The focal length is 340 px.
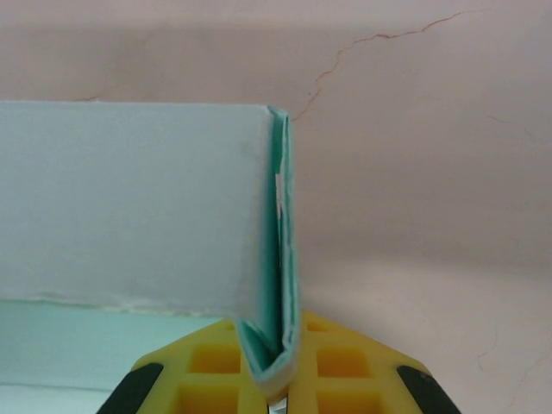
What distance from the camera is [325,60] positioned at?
20.5cm

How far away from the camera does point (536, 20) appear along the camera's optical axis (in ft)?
0.611

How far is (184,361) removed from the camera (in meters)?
0.065

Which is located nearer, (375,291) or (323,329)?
(323,329)

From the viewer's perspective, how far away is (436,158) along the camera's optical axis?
183 mm

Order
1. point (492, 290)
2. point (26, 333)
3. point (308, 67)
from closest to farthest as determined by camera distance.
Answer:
1. point (26, 333)
2. point (492, 290)
3. point (308, 67)

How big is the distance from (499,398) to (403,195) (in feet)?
0.348

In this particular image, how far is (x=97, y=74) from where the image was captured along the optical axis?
233 millimetres

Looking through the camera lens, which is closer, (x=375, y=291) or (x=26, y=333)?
(x=26, y=333)

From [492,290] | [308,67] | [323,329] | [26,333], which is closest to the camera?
[323,329]

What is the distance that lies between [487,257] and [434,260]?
2.6 cm

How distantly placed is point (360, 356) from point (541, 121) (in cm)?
18.0

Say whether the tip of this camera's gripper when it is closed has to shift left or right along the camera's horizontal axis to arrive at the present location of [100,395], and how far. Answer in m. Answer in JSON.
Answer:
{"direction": "left", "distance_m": 0.077}

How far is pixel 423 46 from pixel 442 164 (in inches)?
2.83

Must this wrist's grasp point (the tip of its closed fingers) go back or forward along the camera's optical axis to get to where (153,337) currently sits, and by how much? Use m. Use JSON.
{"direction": "forward", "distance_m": 0.044}

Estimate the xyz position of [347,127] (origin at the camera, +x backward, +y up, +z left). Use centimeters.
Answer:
(-19.5, 4.6, -4.2)

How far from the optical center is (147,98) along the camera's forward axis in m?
0.222

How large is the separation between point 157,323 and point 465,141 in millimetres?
178

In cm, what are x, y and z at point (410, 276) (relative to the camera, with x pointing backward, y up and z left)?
(-17.4, -3.6, -7.1)

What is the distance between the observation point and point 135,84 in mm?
226

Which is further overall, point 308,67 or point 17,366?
point 308,67

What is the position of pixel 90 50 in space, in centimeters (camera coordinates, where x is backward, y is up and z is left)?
(-23.8, 11.1, 13.0)

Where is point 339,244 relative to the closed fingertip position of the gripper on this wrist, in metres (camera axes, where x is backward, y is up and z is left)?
(-0.090, 0.013, -0.034)

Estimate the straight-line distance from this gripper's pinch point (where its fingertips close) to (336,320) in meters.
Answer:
0.092

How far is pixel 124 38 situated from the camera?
0.235 m

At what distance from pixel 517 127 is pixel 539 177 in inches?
1.12

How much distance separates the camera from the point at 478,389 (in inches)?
6.30
